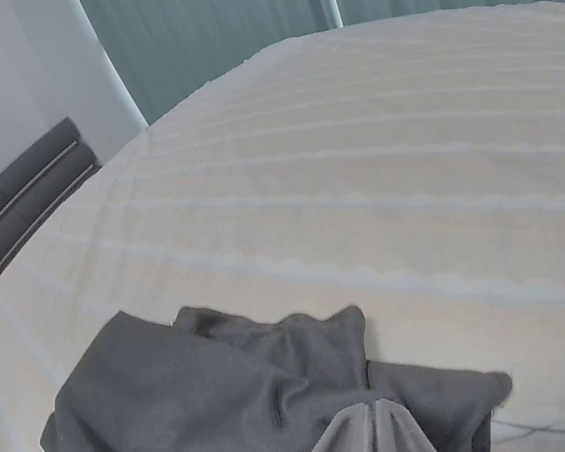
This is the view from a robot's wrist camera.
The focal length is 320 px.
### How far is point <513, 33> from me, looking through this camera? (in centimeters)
47.7

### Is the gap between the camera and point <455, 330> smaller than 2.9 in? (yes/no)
No.

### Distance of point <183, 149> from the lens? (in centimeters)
55.4

